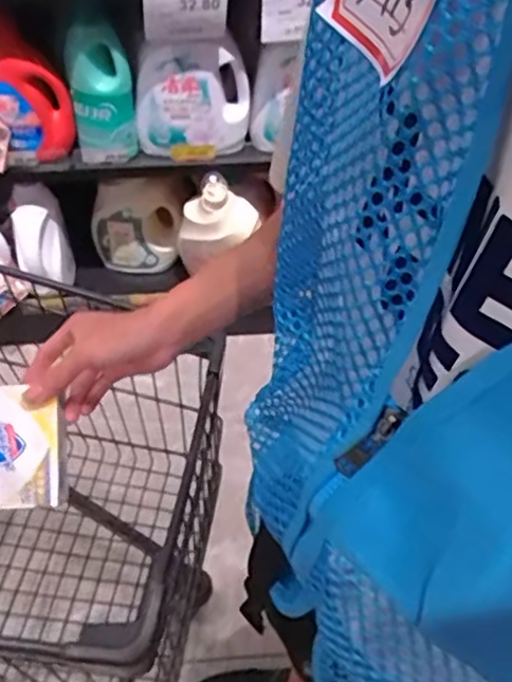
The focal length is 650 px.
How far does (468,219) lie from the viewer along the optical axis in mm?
230

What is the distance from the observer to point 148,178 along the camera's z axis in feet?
5.34

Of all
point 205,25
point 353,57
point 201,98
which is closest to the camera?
point 353,57

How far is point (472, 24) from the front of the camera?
210 mm

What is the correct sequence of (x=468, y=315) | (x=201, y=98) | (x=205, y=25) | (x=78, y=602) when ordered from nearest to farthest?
1. (x=468, y=315)
2. (x=78, y=602)
3. (x=205, y=25)
4. (x=201, y=98)

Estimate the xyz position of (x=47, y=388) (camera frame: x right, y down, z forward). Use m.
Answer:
(-0.169, 0.038, 0.517)

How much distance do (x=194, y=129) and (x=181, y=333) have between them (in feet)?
3.15

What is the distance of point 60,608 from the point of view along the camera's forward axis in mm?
865

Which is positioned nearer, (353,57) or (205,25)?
(353,57)

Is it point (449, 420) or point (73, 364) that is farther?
point (73, 364)

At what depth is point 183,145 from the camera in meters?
1.39

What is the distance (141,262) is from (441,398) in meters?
1.60

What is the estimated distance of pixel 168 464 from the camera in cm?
98.0

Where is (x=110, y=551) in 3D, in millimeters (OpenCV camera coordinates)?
(-204, 291, 917)

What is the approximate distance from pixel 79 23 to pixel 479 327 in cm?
115.6

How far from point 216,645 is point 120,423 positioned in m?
0.64

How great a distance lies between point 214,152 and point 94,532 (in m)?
0.86

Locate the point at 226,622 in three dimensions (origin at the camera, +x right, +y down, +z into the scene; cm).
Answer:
(-6.4, 57.2, 138.3)

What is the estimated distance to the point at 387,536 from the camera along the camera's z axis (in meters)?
0.28

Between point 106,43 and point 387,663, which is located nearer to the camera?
point 387,663

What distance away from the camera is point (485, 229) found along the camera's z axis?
22.8 centimetres

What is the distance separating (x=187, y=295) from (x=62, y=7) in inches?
33.94

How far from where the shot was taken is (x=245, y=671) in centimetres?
125.5
